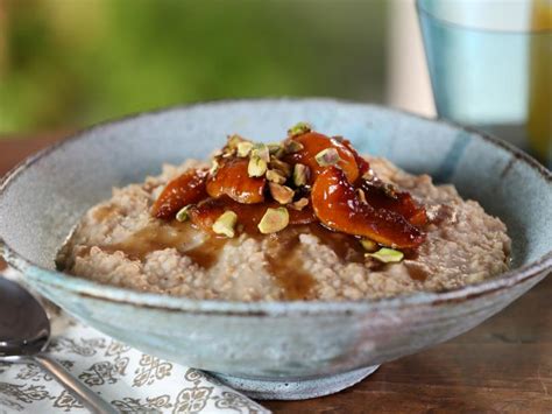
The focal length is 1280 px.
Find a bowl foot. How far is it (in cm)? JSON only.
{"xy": [295, 386], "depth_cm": 45.1}
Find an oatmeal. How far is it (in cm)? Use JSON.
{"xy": [285, 226], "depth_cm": 45.1}
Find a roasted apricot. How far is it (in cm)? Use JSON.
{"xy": [359, 212], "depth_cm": 45.0}
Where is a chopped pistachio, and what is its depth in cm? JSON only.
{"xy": [387, 255], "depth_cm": 44.4}
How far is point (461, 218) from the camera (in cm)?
48.1
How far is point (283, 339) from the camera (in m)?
0.40
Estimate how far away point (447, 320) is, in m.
0.41
